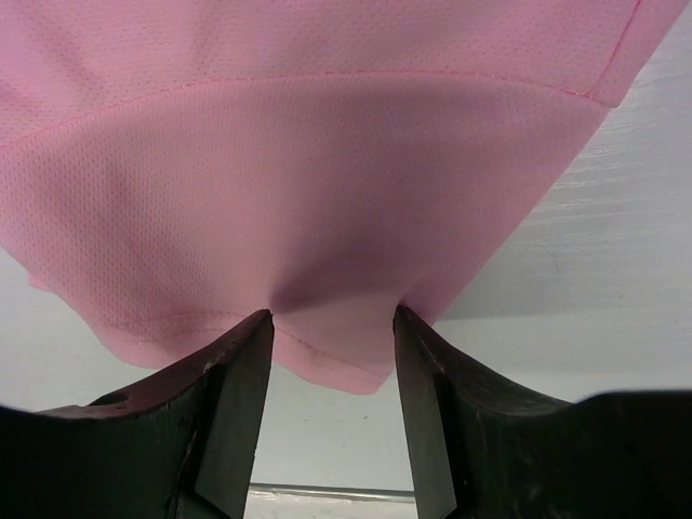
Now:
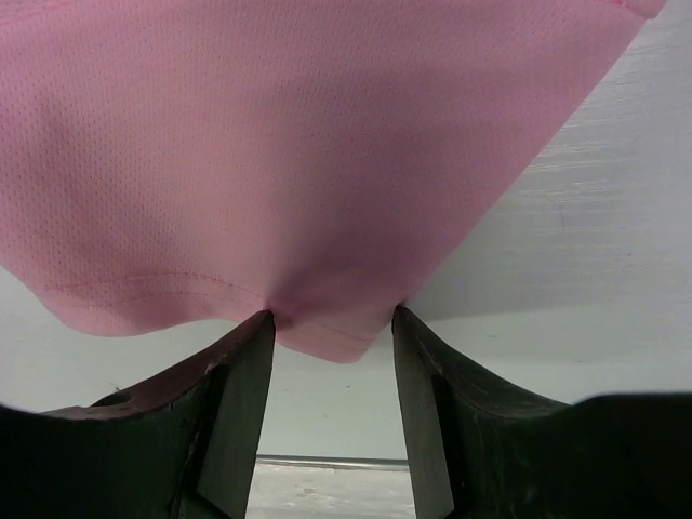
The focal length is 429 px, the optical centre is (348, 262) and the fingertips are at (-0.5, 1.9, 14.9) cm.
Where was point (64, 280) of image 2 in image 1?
[119, 319]
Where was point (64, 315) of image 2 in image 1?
[117, 349]
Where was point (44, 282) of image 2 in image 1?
[103, 321]
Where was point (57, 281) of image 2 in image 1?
[114, 320]
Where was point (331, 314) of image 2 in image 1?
[346, 345]
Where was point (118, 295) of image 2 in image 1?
[163, 332]
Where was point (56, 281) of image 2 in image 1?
[113, 320]
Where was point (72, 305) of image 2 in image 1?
[125, 340]
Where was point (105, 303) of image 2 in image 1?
[152, 338]
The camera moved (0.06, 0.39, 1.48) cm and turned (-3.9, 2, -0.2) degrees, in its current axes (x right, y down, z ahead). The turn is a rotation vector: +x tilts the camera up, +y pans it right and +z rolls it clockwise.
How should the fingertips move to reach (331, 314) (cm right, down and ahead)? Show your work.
Same point in image 1: (346, 345)
Lens distortion: small
Without the rotation = (346, 345) rotated by (3.9, -2, 0.2) degrees = (331, 315)
Parallax in y = 315 − 314 = 1 px, too small to triangulate
Depth by eye ≈ 14.8 cm
Right of the camera = (x − centre x) × depth ÷ focal length = (331 − 348) × 14.8 ÷ 429 = -0.6 cm
Down from the camera = (y − centre y) × depth ÷ focal length = (314 − 262) × 14.8 ÷ 429 = 1.8 cm
Offset = (right, down, depth) − fingertips = (-0.6, 1.8, 14.8) − (-0.5, 1.9, 14.9) = (-0.1, -0.1, -0.1) cm
Between the fingers? yes
